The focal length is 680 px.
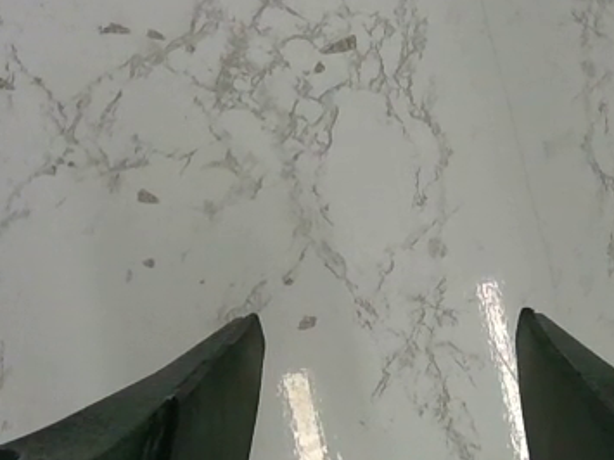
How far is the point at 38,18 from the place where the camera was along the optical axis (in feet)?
1.175

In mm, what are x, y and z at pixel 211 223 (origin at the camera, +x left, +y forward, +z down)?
(48, 361, -3)

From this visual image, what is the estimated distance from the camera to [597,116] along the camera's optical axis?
46.4cm

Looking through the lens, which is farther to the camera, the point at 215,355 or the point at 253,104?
the point at 253,104

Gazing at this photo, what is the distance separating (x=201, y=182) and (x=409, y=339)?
14.3 cm

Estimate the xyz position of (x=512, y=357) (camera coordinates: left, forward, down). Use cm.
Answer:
(-12.5, 39.8, 7.7)

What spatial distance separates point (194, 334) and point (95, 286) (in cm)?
5.2

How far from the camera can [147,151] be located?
14.15 inches

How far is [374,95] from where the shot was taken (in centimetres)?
40.9

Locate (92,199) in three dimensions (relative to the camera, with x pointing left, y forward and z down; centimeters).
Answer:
(10.3, 34.6, -1.4)

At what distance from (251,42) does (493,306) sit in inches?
8.29

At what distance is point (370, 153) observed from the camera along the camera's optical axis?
1.313 feet

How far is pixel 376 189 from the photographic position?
395mm

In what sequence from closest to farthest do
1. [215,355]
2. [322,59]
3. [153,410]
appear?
1. [153,410]
2. [215,355]
3. [322,59]

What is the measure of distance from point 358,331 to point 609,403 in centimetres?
28.6

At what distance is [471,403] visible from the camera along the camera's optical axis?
1.256ft

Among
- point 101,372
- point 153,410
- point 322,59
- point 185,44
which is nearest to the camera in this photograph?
point 153,410

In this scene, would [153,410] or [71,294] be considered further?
[71,294]

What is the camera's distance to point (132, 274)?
343 millimetres

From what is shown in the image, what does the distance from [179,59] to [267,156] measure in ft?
0.227

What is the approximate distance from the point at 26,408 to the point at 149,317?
0.216ft

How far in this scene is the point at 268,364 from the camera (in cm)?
35.3

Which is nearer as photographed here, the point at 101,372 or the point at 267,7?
the point at 101,372
